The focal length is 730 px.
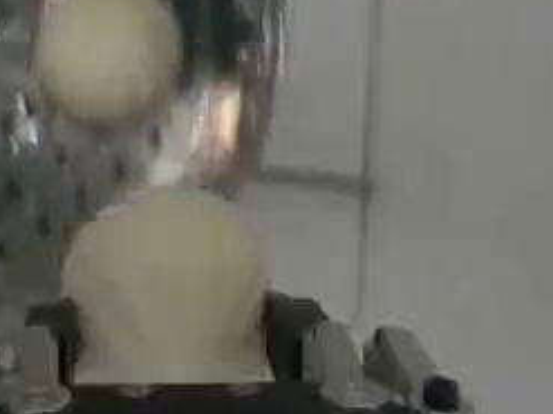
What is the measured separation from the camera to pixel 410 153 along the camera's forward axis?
2.082 feet

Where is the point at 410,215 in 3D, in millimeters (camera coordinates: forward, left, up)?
(628, -106, -6)

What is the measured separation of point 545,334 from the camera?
26.50 inches

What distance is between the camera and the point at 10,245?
0.344m

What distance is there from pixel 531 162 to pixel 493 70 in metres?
0.087

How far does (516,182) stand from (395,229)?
0.132 metres

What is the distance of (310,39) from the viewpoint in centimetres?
60.5

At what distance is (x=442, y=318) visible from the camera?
63.1cm

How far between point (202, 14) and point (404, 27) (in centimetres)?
31.4

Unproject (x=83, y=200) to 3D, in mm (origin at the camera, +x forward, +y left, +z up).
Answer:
(363, 98, 3)

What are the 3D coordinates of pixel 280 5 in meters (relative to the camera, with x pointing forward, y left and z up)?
(0.341, -0.002, 0.094)

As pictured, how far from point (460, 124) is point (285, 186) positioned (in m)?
0.177

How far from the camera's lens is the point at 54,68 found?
33.7cm

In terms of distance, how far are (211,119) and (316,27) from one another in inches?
11.03

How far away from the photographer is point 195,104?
0.369 metres

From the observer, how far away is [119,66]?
13.10 inches

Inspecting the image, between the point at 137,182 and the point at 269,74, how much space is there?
3.70 inches

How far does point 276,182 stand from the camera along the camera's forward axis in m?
0.579
